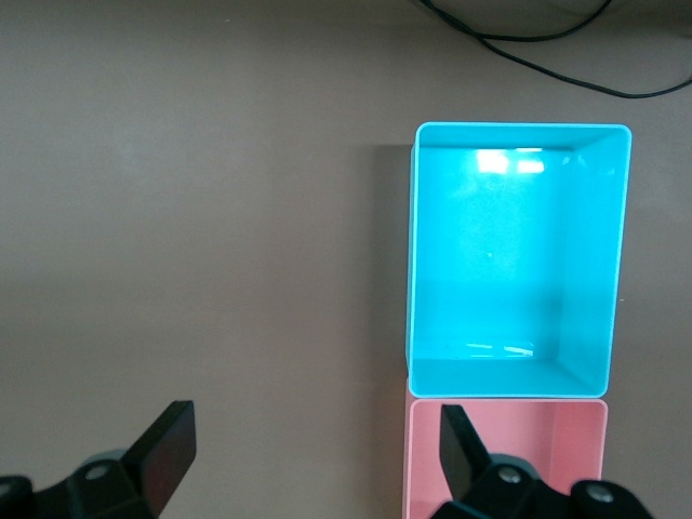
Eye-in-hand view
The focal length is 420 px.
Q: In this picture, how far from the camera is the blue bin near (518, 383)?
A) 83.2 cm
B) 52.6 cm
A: B) 52.6 cm
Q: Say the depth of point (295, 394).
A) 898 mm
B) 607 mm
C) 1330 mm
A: B) 607 mm
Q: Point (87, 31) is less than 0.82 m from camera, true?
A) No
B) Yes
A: B) Yes
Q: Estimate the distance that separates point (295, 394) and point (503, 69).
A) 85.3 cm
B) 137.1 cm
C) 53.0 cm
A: C) 53.0 cm
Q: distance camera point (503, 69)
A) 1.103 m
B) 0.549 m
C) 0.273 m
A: B) 0.549 m
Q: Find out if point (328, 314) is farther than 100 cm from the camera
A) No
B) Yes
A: A) No
